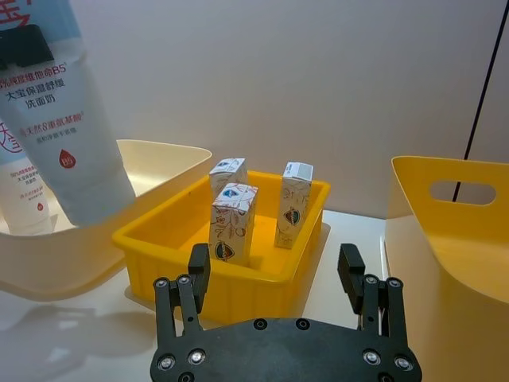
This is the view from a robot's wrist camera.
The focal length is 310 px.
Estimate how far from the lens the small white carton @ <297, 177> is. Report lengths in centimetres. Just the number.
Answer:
36.9
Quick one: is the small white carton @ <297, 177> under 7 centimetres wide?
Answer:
Yep.
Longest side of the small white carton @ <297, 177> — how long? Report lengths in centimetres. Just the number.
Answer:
10.9
